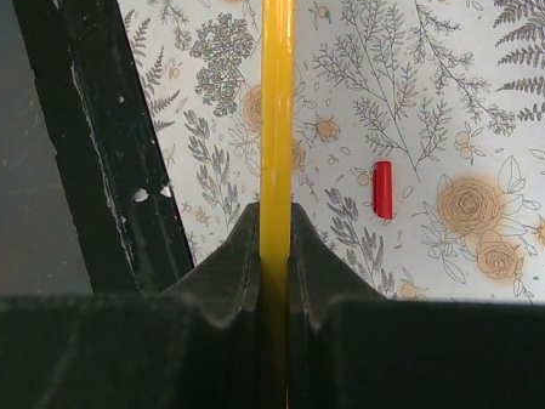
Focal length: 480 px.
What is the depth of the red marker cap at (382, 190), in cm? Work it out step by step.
Physical size ≈ 4.1 cm
Edge pixels: (382, 162), (382, 217)
Apparent size = 217 − 162 = 55 px
Depth = focal length × physical size ÷ apparent size = 480 × 4.1 ÷ 55 = 35.8 cm
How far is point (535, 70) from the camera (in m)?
0.314
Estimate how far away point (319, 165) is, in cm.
37.4
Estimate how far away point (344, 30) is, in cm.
36.0
